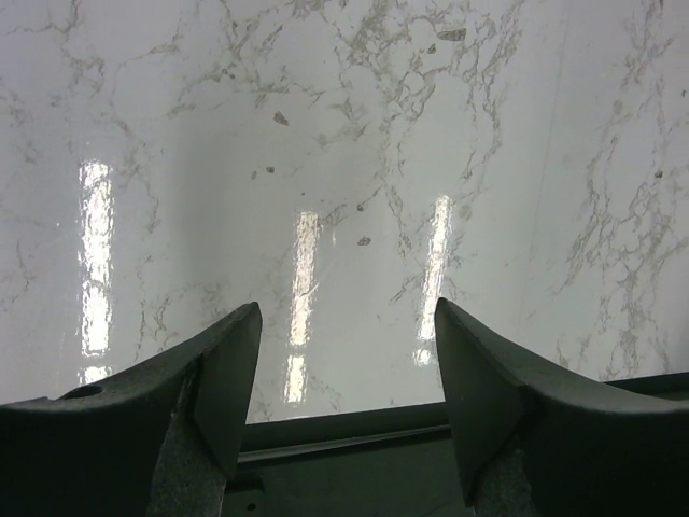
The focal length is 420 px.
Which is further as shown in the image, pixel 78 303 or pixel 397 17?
pixel 397 17

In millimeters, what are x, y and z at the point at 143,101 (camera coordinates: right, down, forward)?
(-121, -93, 244)

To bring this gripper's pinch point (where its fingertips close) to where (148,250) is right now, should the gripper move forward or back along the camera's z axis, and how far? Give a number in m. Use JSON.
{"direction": "forward", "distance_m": 0.110}

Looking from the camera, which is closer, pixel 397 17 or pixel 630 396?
pixel 630 396

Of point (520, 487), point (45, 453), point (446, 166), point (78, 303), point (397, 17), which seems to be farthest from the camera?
point (446, 166)

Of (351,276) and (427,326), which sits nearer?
(351,276)

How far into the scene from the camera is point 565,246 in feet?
1.31

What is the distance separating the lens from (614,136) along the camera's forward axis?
397 mm

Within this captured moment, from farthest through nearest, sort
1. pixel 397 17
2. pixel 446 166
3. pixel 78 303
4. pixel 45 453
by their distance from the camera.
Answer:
pixel 446 166
pixel 397 17
pixel 78 303
pixel 45 453

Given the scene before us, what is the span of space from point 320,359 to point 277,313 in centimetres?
5.1

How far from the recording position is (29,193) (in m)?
0.23

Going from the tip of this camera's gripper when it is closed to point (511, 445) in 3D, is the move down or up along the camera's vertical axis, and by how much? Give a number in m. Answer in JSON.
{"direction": "down", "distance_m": 0.017}

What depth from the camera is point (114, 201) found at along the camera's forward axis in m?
0.25

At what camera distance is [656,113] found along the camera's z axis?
0.41 metres

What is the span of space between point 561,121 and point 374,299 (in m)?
0.23

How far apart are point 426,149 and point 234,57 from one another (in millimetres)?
150

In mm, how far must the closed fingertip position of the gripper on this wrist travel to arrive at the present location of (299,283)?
157

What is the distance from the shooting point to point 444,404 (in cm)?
37.7

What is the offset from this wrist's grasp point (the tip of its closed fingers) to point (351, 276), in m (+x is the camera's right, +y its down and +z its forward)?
(0.003, -0.007, 0.167)

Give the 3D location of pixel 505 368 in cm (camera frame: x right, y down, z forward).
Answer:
(3.2, 2.2, 8.7)

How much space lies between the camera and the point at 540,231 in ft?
1.25

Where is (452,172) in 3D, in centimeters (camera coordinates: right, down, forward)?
(8.1, -6.9, 33.4)

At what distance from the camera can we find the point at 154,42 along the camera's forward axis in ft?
0.79

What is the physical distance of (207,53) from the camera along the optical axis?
0.25 metres

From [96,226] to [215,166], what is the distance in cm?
7.8

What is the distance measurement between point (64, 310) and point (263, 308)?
0.12 meters

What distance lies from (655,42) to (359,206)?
1.116 feet
